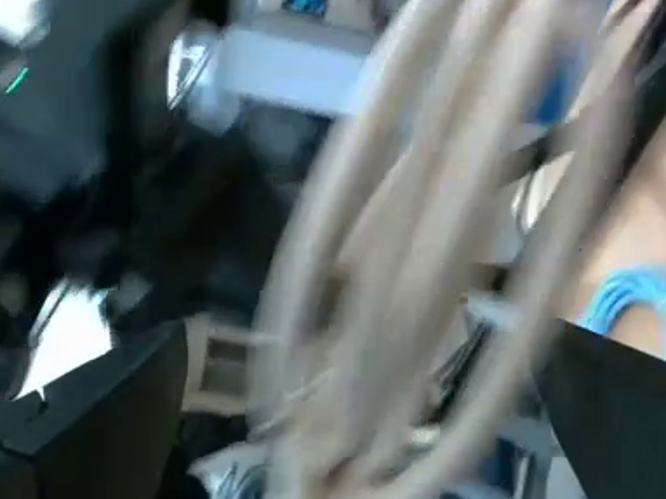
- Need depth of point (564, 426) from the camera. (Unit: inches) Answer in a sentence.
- As far as I can tell, point (564, 426) is 3.8 inches from the camera.
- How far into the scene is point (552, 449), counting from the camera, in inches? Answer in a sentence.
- Point (552, 449) has a depth from the camera of 51.2 inches.
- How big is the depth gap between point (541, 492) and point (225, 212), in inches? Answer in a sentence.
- Along the optical axis, point (541, 492) is offset behind point (225, 212) by 45.0 inches.
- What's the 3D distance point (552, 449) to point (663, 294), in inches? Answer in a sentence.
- The straight-line distance between point (552, 449) and point (663, 294) is 39.1 inches.
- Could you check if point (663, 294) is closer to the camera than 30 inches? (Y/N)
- Y
